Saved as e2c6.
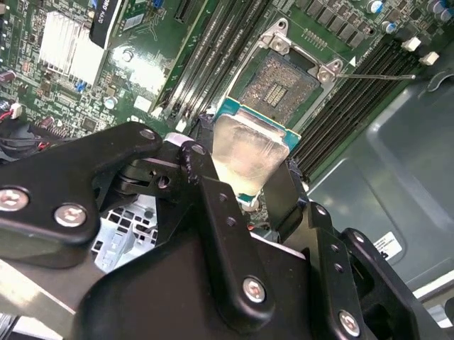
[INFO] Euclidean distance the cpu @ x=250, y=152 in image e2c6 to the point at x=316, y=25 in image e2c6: 13.1 centimeters
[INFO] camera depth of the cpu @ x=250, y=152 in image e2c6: 14.6 centimeters
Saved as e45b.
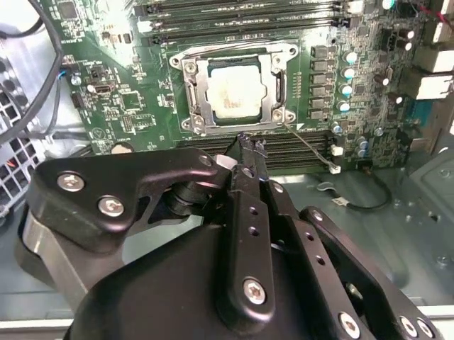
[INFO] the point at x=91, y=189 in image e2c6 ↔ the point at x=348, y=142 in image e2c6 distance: 24.9 centimeters
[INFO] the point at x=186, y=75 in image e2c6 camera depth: 23.2 centimeters
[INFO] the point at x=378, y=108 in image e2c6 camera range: 24.7 centimeters
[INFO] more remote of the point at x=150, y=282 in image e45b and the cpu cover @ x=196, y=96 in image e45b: the cpu cover @ x=196, y=96 in image e45b
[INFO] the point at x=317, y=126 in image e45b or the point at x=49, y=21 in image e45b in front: the point at x=49, y=21 in image e45b
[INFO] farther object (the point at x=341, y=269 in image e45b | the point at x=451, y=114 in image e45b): the point at x=451, y=114 in image e45b
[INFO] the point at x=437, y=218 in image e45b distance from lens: 19.6 centimeters
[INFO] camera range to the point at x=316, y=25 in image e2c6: 21.0 centimeters
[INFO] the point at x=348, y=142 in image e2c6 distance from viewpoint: 26.7 centimeters
